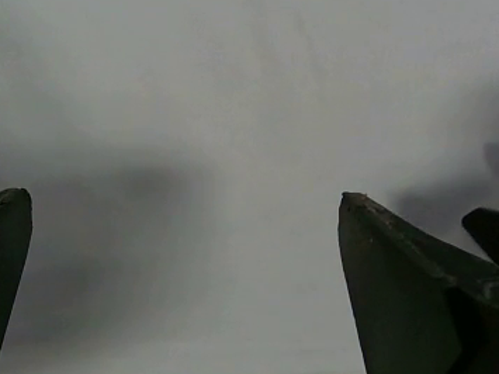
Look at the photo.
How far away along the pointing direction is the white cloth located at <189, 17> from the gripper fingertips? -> ~8.9 cm
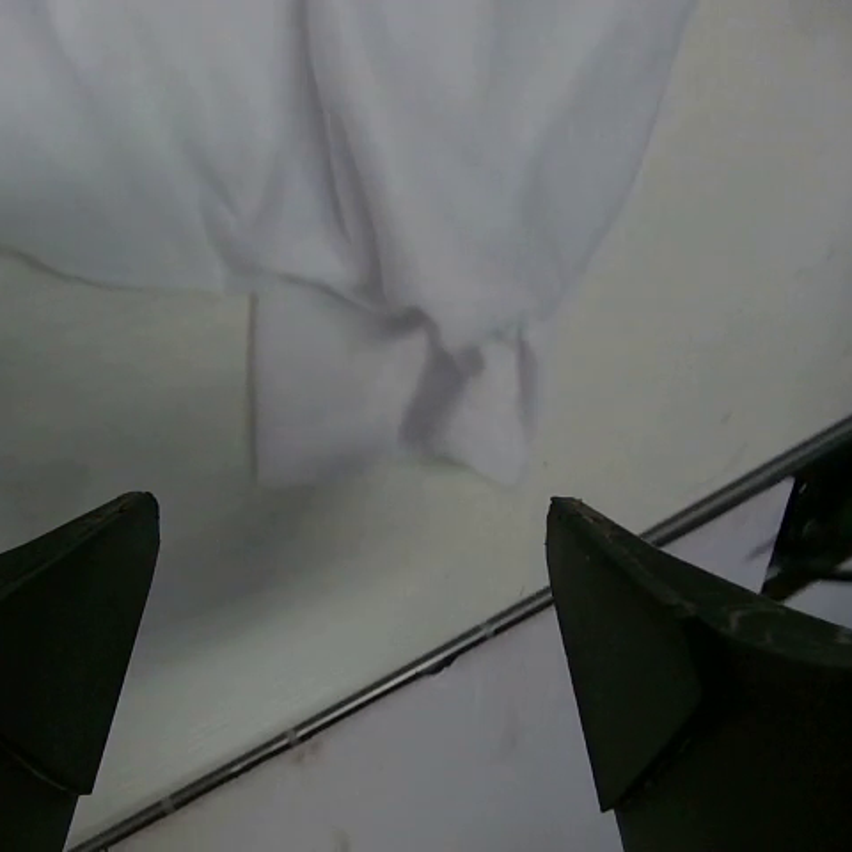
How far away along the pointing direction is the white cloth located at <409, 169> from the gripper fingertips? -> ~10.6 cm
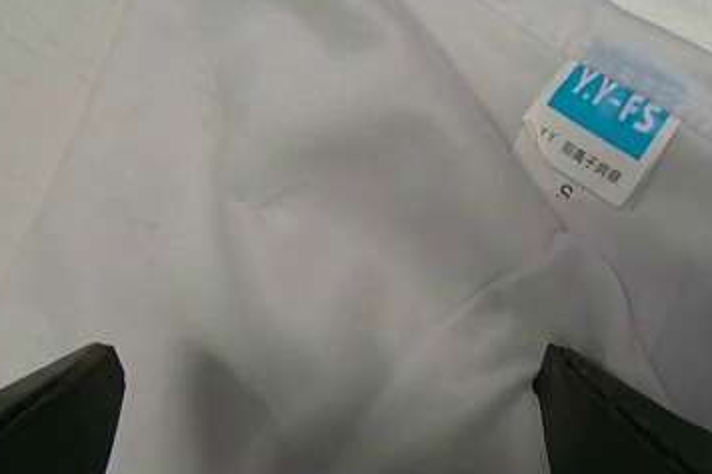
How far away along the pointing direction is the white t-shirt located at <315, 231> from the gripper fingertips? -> ~3.2 cm
